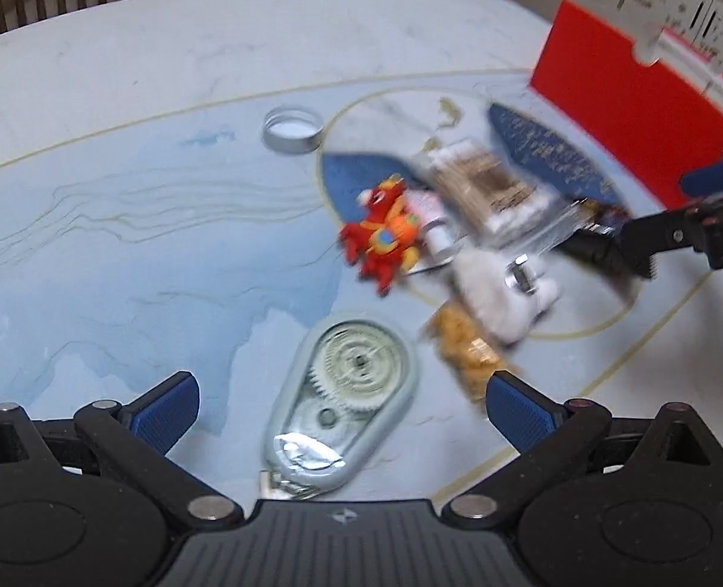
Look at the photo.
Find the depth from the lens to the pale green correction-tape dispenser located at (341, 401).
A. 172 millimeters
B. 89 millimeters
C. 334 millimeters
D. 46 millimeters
A.
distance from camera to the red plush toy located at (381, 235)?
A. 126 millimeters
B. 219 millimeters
B.
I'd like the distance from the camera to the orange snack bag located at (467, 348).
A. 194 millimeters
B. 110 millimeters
A.
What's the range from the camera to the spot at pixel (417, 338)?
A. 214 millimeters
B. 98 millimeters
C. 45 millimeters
A.
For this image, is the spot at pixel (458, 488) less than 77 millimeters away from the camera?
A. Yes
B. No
B.
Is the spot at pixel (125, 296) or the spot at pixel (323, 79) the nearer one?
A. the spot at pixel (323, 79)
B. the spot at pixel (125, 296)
B.
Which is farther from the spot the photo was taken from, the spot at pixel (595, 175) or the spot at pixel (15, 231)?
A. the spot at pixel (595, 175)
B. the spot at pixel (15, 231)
A.
